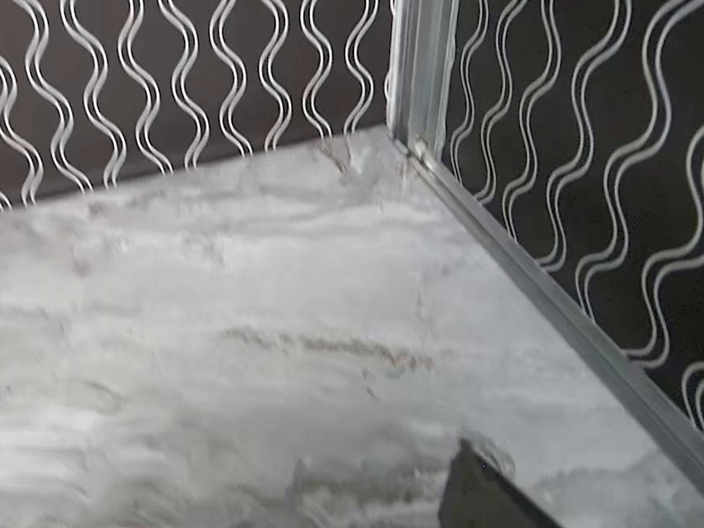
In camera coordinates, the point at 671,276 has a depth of 36.5 centimeters.
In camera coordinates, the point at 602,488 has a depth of 29.7 centimeters.
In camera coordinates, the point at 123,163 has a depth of 46.8 centimeters.
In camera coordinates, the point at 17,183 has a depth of 43.8 centimeters.
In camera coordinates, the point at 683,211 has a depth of 34.5 centimeters.
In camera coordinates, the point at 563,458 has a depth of 30.5 centimeters.
